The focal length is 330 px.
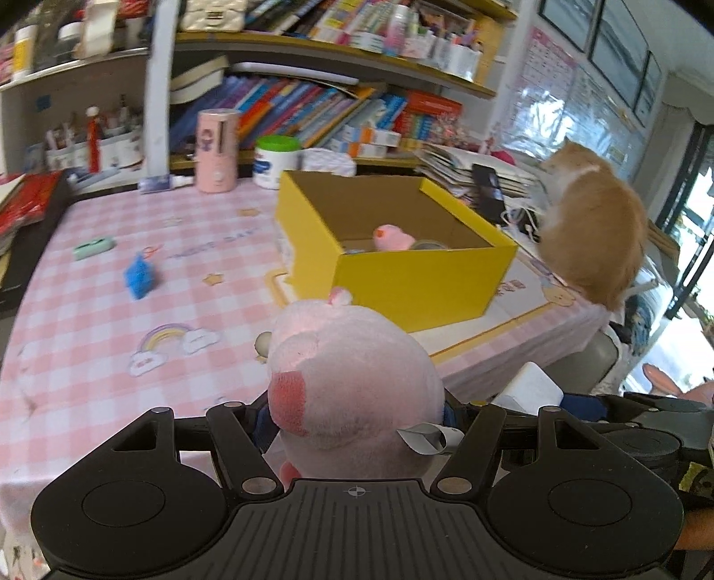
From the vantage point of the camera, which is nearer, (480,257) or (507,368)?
(480,257)

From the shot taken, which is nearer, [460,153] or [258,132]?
[258,132]

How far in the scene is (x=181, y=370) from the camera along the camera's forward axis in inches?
11.34

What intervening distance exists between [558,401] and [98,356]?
0.42 m

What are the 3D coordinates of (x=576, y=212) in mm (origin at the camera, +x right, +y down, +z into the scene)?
(458, -202, 571)

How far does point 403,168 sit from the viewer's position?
91.8 centimetres

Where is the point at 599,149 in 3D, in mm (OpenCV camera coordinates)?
(1821, -1206, 1824)

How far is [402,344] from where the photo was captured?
0.12m

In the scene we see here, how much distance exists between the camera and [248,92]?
2.052 feet

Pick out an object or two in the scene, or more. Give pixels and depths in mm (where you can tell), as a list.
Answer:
- pink plush toy (353,384): 104 mm
- green eraser (92,247): 376 mm
- open yellow box (402,249)
- blue pouch (139,276): 337 mm
- pink checked tablecloth (111,312): 315 mm
- pink cylinder (216,150): 537 mm

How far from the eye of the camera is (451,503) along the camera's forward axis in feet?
0.18

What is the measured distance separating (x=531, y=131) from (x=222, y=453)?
192.3 centimetres

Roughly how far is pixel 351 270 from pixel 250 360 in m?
0.14

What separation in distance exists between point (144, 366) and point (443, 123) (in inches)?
39.12

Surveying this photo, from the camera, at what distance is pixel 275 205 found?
596mm

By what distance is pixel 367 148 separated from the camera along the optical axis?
818 mm

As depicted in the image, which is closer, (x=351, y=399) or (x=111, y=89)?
(x=351, y=399)

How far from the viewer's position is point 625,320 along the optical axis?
115.1 cm
